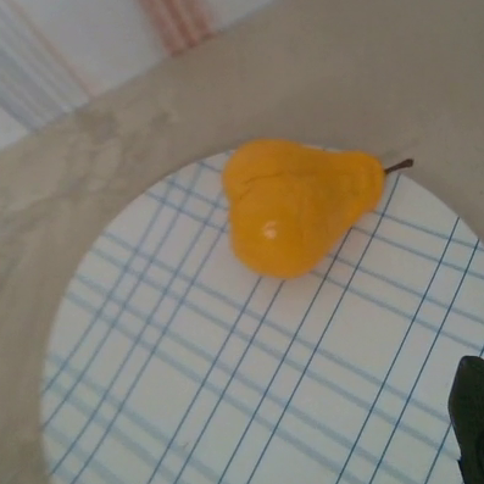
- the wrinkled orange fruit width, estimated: 6.5 cm
